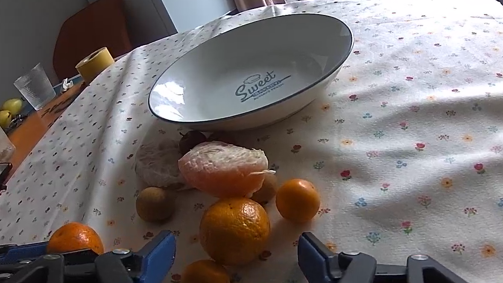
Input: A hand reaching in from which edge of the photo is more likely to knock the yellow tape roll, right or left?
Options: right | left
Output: left
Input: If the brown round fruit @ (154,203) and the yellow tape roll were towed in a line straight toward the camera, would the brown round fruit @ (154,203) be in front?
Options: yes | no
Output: yes
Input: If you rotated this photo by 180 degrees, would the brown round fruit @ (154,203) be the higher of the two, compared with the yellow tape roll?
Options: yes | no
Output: yes
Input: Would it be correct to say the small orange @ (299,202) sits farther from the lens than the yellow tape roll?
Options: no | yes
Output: no
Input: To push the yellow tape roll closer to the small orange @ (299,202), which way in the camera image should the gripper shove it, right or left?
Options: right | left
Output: right
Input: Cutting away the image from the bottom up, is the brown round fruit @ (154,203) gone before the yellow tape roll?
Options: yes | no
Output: yes
